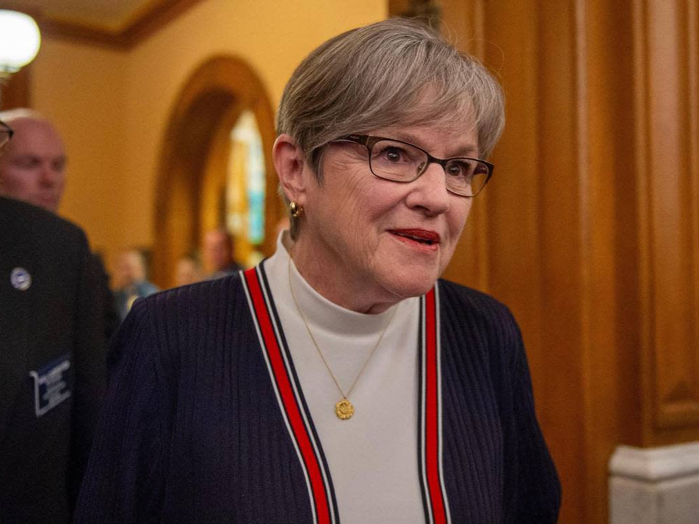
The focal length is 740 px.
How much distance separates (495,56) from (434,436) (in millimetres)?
1227

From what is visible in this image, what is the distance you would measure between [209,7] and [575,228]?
5.35 meters

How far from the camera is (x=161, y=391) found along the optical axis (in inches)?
50.6

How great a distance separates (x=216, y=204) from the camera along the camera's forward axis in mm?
7310

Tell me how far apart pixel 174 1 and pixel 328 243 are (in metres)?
6.29

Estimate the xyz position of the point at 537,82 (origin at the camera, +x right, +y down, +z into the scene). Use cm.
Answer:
(52, -49, 202)

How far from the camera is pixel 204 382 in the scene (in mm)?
1293

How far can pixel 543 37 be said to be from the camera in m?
2.01

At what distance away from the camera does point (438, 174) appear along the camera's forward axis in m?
1.23

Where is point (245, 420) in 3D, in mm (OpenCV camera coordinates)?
(-178, 271, 1270)

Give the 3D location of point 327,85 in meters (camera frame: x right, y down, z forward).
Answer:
(-0.04, -0.30, 1.25)

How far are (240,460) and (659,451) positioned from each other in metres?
1.18

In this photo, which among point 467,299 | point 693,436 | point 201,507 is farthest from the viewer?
point 693,436

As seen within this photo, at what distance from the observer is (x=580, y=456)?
6.22 ft

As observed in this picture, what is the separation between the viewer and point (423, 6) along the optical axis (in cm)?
216

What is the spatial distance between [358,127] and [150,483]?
701mm

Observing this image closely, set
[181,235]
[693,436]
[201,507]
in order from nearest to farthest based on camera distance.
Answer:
[201,507]
[693,436]
[181,235]

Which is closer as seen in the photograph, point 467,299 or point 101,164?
point 467,299

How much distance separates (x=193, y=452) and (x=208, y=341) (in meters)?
0.20

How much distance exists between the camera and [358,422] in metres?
1.32

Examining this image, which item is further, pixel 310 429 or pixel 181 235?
pixel 181 235

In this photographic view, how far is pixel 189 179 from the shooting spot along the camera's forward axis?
713cm
